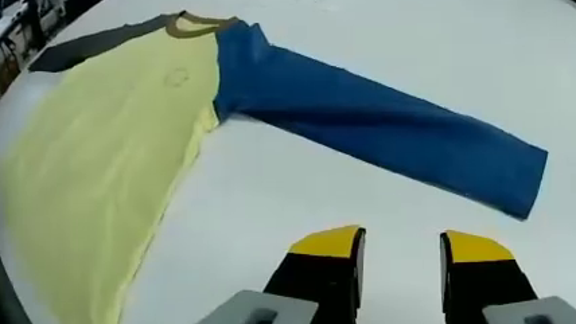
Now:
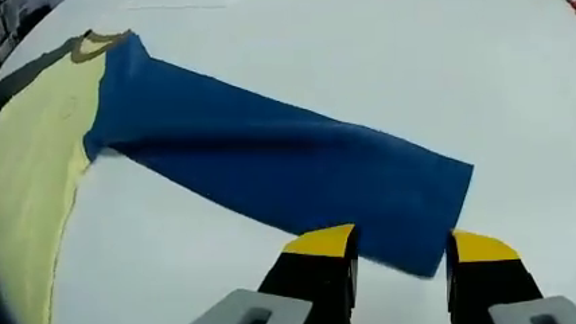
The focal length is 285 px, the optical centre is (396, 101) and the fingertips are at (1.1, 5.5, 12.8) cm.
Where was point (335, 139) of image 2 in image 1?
[451, 124]
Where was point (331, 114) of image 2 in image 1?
[445, 106]
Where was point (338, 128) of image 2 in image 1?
[452, 116]
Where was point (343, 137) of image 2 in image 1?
[457, 124]
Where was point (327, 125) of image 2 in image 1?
[444, 114]
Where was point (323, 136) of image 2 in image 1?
[444, 120]
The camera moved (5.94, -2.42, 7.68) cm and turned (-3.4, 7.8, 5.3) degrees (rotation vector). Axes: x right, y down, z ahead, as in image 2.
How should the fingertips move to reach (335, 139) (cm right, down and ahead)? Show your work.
In image 1: (451, 124)
Lens distortion: small
Corrected for the turn = (451, 124) rotated by (3.4, -7.8, -5.3) degrees = (413, 103)
Parallax in x = 413 - 335 = 78 px
Pixels from centre = 413 - 396 = 17 px
Depth = (focal length * move right - pixels from centre * move ahead) / parallax = (285 * 5.94 - 17 * 7.68) / 78 = (1692.9 - 130.56) / 78 = 1562.34 / 78 = 20.0 cm
Right of the camera = (x - centre x) * depth / focal length = (335 - 396) * 20.0 / 285 = -4.3 cm
Down from the camera = (y - centre y) * depth / focal length = (139 - 101) * 20.0 / 285 = 2.7 cm
Offset = (right, down, depth) - fingertips = (-4.3, 2.7, 20.0) - (1.1, 5.5, 12.8) = (-5.4, -2.8, 7.2) cm
Between the fingers? no
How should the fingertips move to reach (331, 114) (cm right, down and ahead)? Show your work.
In image 1: (445, 106)
Lens distortion: small
Corrected for the turn = (445, 106) rotated by (3.4, -7.8, -5.3) degrees = (405, 86)
Parallax in x = 405 - 331 = 74 px
Pixels from centre = 405 - 396 = 9 px
Depth = (focal length * move right - pixels from centre * move ahead) / parallax = (285 * 5.94 - 9 * 7.68) / 74 = (1692.9 - 69.12) / 74 = 1623.78 / 74 = 21.9 cm
Right of the camera = (x - centre x) * depth / focal length = (331 - 396) * 21.9 / 285 = -5.0 cm
Down from the camera = (y - centre y) * depth / focal length = (114 - 101) * 21.9 / 285 = 1.0 cm
Offset = (right, down, depth) - fingertips = (-5.0, 1.0, 21.9) - (1.1, 5.5, 12.8) = (-6.1, -4.5, 9.1) cm
Between the fingers? no
